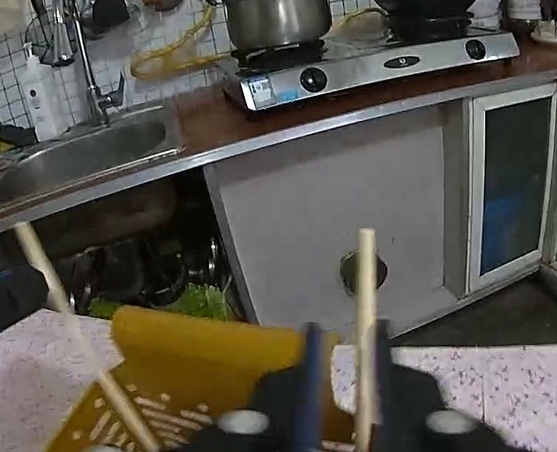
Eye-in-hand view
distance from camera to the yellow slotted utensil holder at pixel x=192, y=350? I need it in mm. 184 millimeters.
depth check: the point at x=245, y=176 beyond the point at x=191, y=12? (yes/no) No.
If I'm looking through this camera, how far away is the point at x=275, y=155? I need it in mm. 941 millimeters.
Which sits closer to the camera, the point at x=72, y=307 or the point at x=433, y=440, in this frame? The point at x=433, y=440.
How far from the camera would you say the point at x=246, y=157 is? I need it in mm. 916 millimeters.
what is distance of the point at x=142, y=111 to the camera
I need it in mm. 1225 millimeters.
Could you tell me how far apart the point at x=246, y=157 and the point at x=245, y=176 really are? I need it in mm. 39 millimeters.
